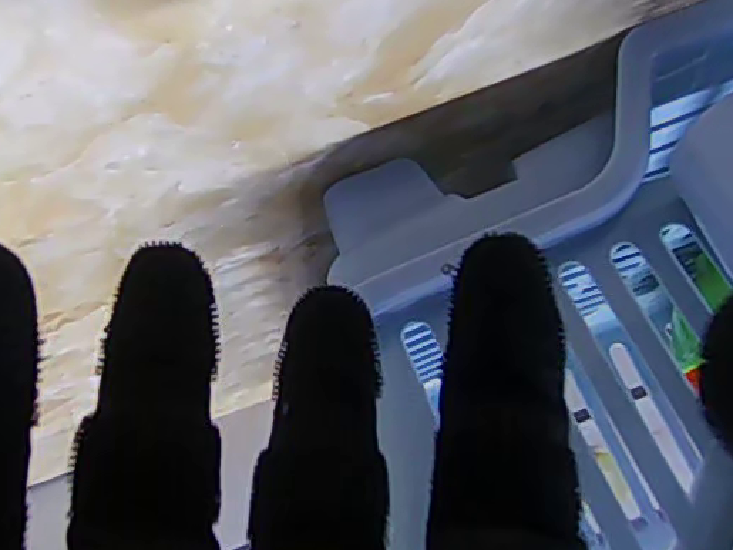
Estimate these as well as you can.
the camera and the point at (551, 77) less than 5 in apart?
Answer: no
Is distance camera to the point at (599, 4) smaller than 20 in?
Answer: yes
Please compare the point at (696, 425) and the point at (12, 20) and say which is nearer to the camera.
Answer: the point at (12, 20)
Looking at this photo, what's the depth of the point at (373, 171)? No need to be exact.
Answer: 13 in
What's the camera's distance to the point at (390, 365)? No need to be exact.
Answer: 11 in
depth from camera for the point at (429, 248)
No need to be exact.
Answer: 11 in
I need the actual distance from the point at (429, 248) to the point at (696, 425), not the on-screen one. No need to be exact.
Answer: 4 in
